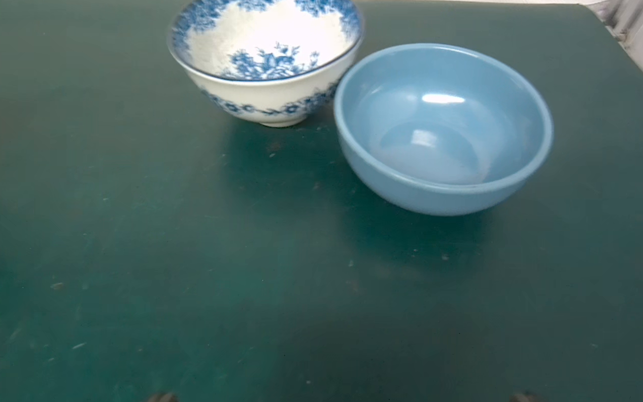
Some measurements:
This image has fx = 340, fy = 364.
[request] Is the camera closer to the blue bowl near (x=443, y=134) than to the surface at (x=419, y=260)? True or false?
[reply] false
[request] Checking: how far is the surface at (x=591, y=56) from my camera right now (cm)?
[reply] Approximately 31.6 centimetres.
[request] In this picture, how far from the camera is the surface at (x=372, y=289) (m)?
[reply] 0.176 metres from the camera.
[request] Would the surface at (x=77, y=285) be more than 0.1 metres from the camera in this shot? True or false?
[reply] true
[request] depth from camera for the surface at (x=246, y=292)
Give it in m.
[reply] The depth is 0.176 metres.
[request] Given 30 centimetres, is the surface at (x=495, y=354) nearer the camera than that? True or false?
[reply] true
